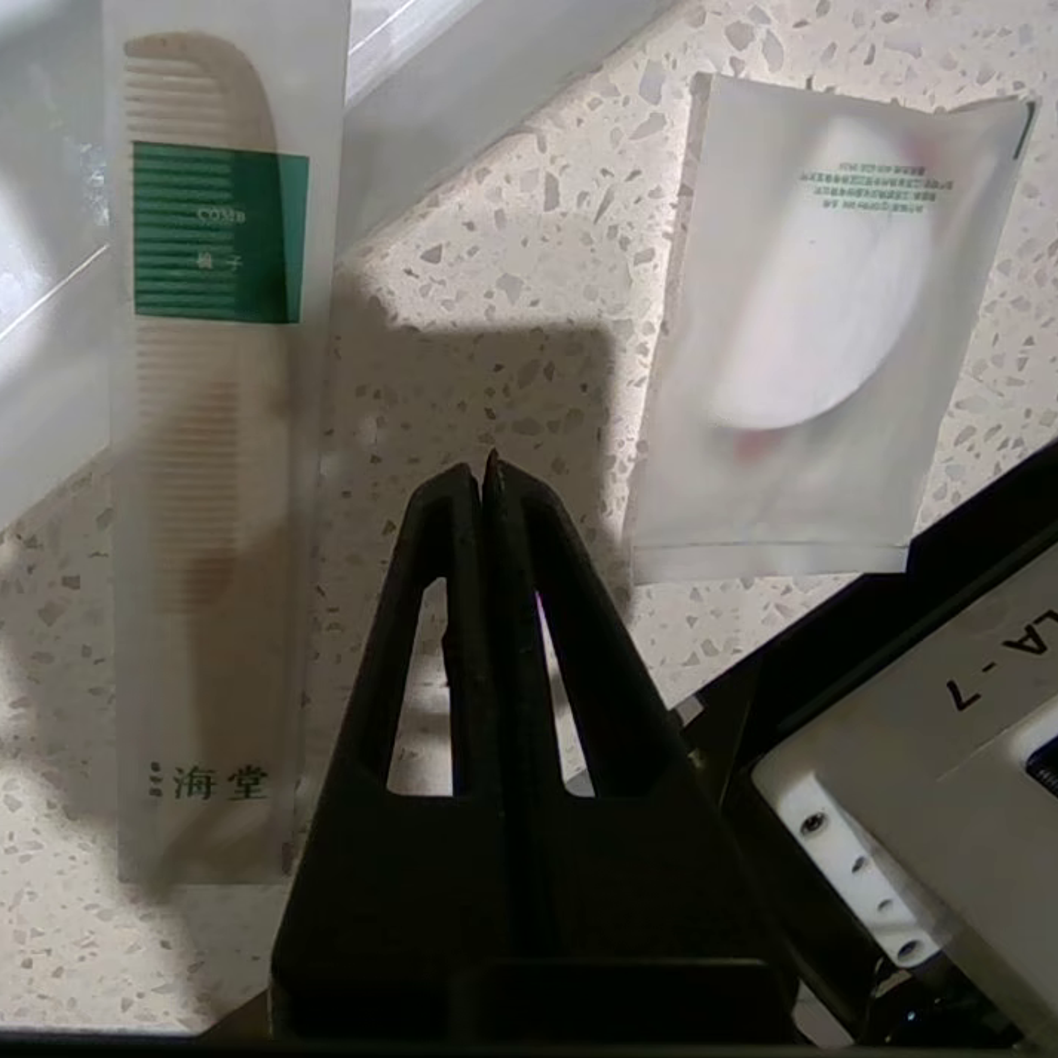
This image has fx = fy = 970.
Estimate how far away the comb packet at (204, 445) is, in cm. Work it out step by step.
True size ≈ 3.8 cm
Edges: (112, 445), (318, 445)
Size in the image = 318 − 112 = 206 px
Distance = focal length × true size / size in the image = 970 × 3.8 / 206 = 17.9 cm
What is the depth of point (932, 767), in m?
0.32
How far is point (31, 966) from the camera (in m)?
0.22
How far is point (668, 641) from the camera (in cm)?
21.8
